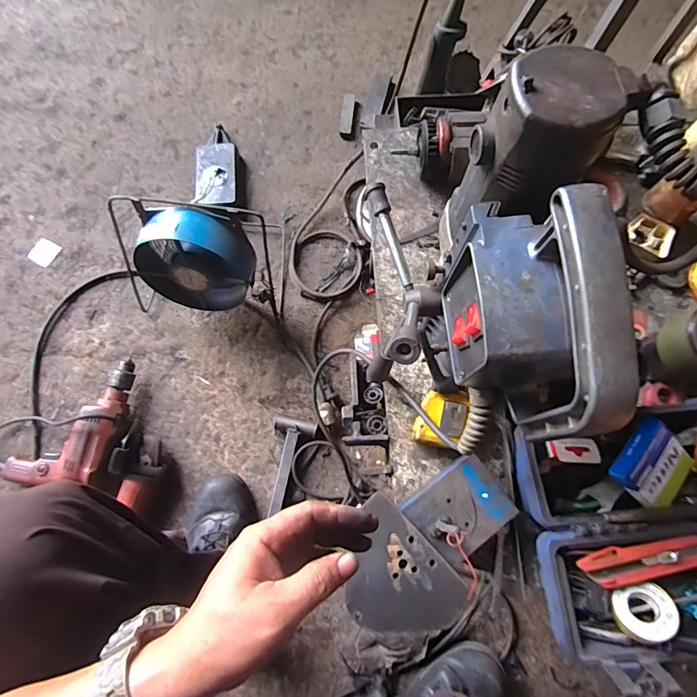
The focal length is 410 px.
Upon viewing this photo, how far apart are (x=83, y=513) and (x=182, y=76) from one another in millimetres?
1146

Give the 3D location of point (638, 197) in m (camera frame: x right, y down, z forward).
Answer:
(0.435, -0.227, 0.623)

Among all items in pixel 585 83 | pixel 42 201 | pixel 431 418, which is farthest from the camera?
pixel 42 201

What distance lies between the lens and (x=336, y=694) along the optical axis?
2.267ft

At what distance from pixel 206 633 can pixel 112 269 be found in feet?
2.916

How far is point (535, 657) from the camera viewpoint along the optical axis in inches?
27.78

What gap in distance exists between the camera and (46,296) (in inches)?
36.34

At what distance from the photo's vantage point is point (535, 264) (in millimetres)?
302

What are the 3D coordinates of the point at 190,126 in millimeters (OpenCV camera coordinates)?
(-395, -557, 1039)

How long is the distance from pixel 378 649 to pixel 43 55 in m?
1.577

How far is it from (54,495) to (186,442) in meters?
0.476

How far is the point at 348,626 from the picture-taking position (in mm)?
714

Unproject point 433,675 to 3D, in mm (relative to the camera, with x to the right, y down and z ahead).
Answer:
(134, 518, 657)

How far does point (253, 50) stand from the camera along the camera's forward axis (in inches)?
43.53

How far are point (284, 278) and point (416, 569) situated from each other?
2.166 feet

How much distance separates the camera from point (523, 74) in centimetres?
26.6

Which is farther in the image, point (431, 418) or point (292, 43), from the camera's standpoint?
point (292, 43)

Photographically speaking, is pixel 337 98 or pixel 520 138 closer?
pixel 520 138

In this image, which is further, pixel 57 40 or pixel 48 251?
pixel 57 40

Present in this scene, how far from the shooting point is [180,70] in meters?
1.096

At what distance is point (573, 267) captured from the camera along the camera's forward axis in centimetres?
25.6

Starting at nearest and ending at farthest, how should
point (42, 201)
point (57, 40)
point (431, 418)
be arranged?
point (431, 418), point (42, 201), point (57, 40)

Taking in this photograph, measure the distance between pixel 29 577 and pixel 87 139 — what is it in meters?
1.086
